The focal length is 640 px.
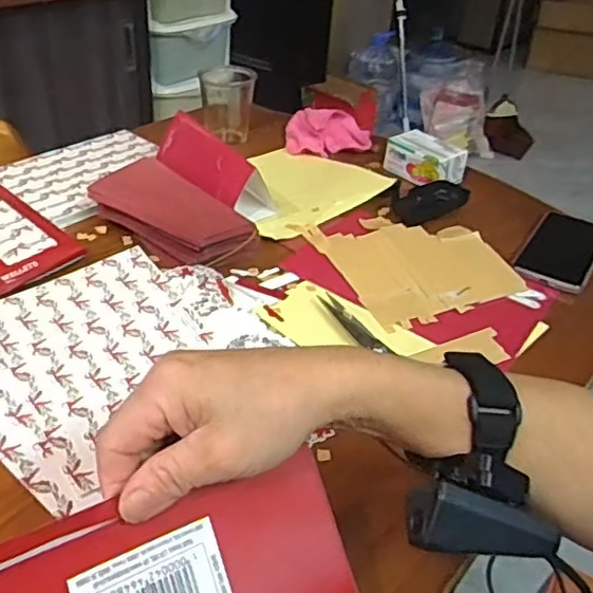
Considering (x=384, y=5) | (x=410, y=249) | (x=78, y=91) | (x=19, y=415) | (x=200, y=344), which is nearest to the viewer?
(x=19, y=415)

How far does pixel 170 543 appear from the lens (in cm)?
31.1

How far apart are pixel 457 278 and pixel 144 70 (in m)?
1.199

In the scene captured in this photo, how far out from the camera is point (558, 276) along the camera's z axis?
2.327ft

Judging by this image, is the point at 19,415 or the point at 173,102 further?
the point at 173,102

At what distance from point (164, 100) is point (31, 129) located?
1.186 feet

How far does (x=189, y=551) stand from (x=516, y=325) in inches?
17.17

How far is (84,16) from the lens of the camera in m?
1.452

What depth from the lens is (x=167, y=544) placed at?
0.310m

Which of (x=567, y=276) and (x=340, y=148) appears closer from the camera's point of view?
(x=567, y=276)

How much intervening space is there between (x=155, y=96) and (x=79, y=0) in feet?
1.030

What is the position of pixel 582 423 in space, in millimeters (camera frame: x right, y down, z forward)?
(147, 65, 341)

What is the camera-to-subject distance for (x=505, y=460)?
333 mm

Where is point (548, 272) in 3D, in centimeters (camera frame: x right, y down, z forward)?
(27.7, -2.8, 72.2)

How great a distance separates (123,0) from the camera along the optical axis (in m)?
1.481

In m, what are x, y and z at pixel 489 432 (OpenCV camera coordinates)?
(0.097, 0.068, 0.331)

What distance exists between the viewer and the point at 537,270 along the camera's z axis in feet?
2.331

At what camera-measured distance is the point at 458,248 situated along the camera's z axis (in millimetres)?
715

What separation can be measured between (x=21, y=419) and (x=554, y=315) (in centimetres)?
51.6

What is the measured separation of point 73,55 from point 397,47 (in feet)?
4.227

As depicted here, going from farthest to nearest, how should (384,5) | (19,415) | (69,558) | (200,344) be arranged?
(384,5), (200,344), (19,415), (69,558)

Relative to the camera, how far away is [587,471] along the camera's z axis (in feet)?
1.099

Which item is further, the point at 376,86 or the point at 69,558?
the point at 376,86
